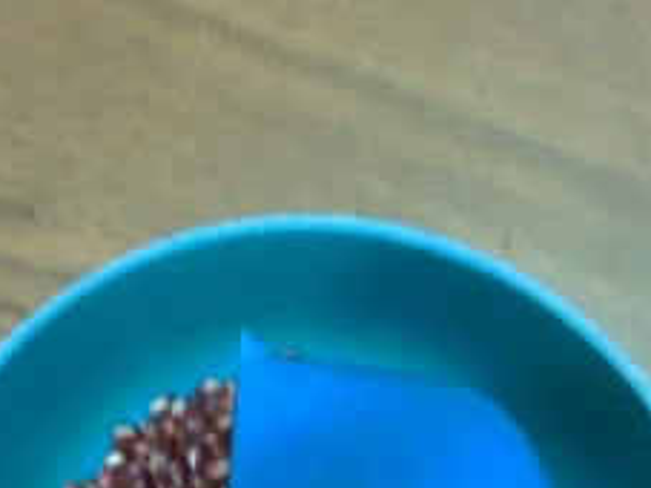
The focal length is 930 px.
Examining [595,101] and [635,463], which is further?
[595,101]

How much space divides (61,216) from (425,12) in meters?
0.145

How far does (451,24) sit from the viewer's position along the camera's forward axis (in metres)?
0.338

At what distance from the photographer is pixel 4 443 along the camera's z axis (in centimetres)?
20.2

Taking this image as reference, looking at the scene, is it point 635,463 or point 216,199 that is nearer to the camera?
point 635,463

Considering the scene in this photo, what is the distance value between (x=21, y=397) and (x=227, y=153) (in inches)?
5.56

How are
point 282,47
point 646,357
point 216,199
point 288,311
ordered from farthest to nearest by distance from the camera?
point 282,47 → point 216,199 → point 646,357 → point 288,311

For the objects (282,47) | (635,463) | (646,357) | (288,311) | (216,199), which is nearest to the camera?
(635,463)

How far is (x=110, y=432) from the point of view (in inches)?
9.22

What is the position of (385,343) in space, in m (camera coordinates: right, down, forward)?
(0.015, 0.025, 0.232)

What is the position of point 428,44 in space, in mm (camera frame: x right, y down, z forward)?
(35, -68, 335)

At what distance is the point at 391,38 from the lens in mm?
336

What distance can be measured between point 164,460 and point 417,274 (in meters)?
0.080

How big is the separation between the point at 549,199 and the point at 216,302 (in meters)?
0.140

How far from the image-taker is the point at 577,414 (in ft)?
0.674

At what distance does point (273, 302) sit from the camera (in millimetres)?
223

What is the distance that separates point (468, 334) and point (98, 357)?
0.086 m

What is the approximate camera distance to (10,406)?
0.198 metres

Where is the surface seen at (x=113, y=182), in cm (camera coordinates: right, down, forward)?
(-7.3, -2.1, 31.7)

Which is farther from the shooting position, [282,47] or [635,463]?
[282,47]

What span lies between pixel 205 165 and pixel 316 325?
0.107m

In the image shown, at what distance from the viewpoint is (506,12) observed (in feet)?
1.114

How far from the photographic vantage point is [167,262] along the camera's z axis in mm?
199
